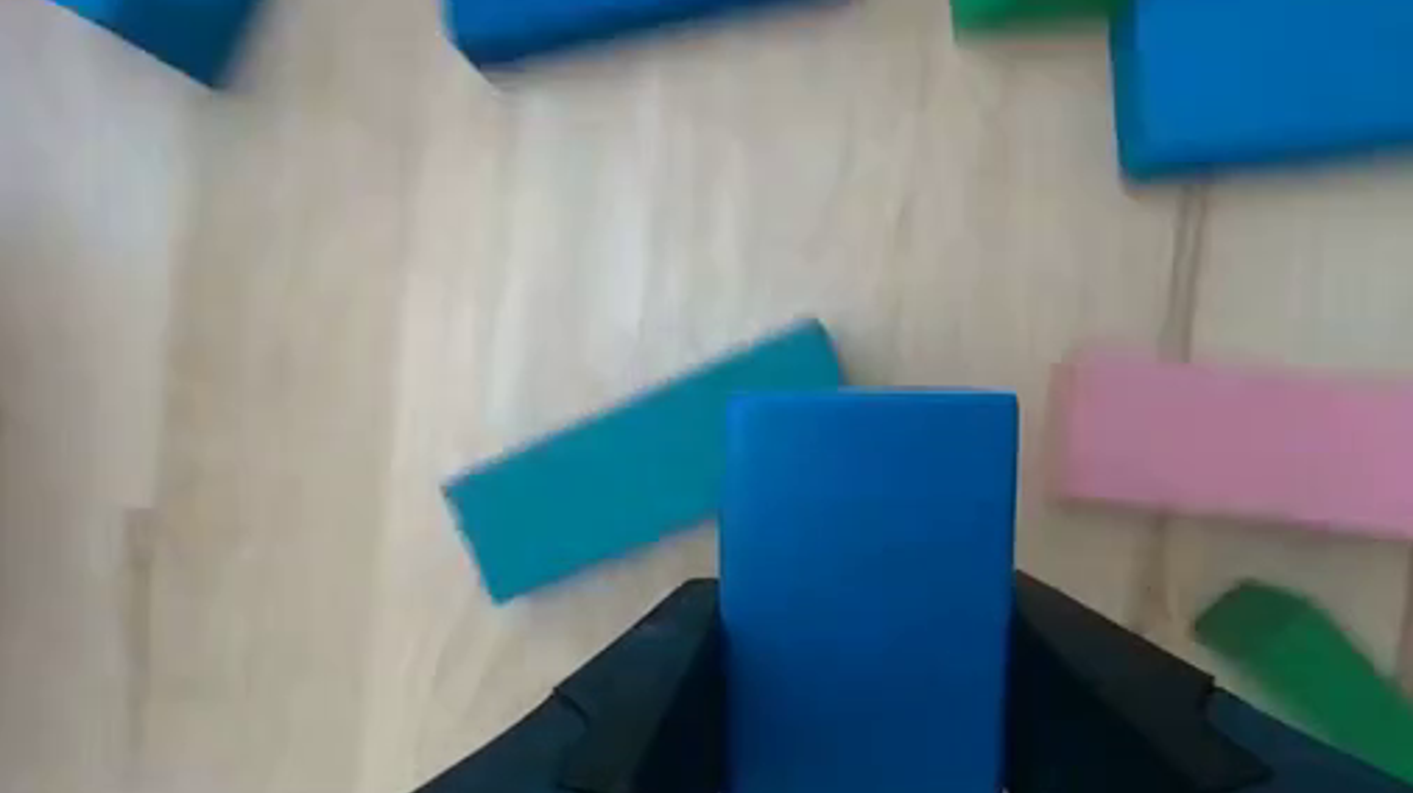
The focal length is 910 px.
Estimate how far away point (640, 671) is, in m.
0.079
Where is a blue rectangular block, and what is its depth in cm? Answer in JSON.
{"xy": [867, 604], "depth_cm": 9.0}
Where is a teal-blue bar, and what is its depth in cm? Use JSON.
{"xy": [638, 492], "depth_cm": 15.5}
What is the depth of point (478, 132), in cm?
16.9
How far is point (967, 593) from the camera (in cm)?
8.9
